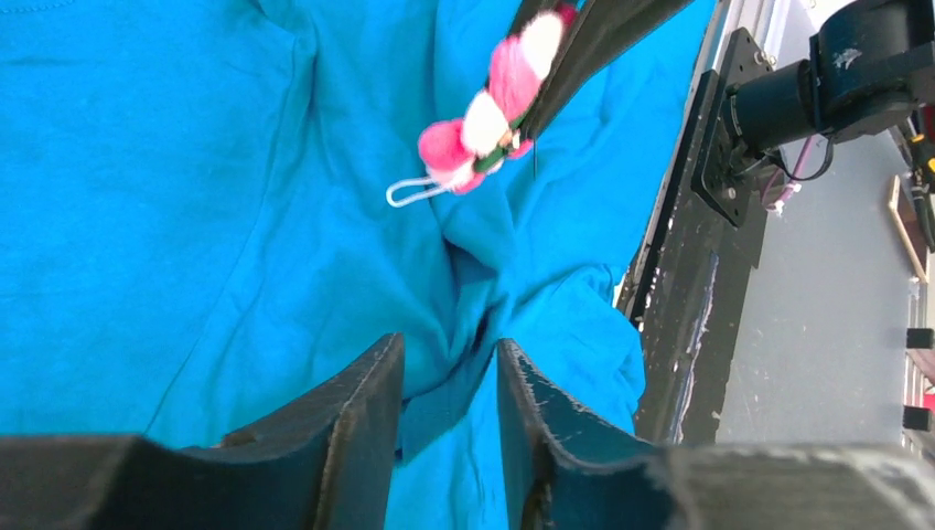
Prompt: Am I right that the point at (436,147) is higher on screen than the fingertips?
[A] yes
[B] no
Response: A

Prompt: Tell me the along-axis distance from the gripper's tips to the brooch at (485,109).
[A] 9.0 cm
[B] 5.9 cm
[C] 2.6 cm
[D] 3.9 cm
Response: D

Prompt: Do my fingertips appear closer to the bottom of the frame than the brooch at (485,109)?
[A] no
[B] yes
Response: B

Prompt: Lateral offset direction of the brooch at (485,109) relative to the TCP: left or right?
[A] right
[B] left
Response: A

